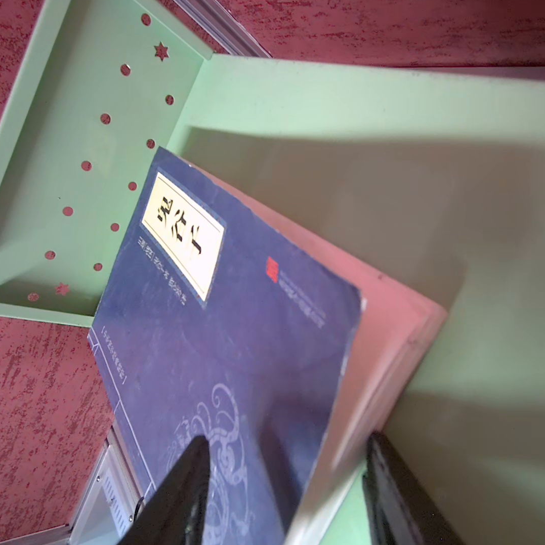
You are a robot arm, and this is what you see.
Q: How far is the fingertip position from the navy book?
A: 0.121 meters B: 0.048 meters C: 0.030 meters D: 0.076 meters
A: B
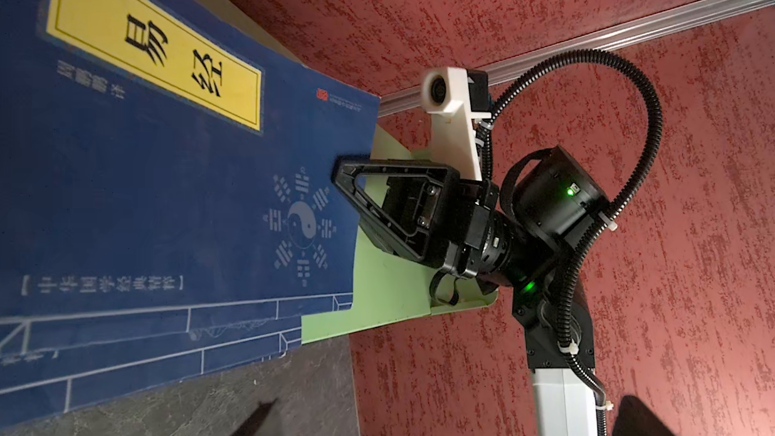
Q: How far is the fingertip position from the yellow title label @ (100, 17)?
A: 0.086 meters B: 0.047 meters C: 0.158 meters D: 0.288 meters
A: C
